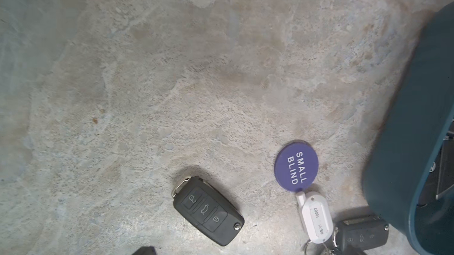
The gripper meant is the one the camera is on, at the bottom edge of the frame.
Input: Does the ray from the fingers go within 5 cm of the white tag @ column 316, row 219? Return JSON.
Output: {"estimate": false}
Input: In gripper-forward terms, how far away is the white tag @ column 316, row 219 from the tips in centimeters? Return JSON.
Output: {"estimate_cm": 8.6}
